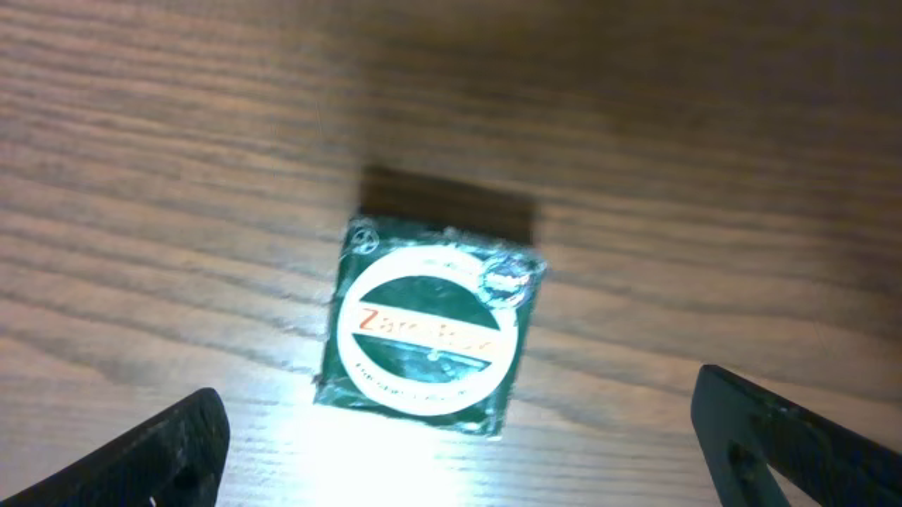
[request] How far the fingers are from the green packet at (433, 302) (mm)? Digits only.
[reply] 49
